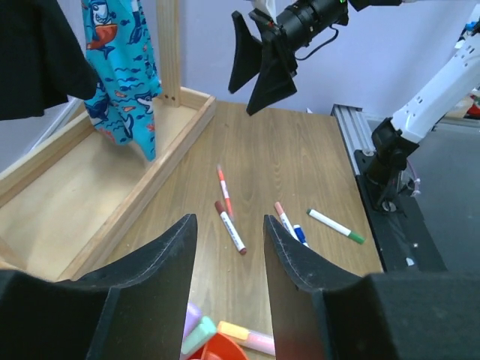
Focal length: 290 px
Where does the highlighter at (249, 339) sit laterally compared with the fingertips? Measure in inches. Tell me briefly. -> About 0.7 in right.
What is the fingertip distance to the red-capped marker at (219, 206)? Measure in inches. Tell me briefly. -> Close to 17.2 in.
Distance the end effector must still advance to draw level with the highlighter at (249, 339)? Measure in inches. Tell me briefly. -> Roughly 0.6 in ahead of the tips.
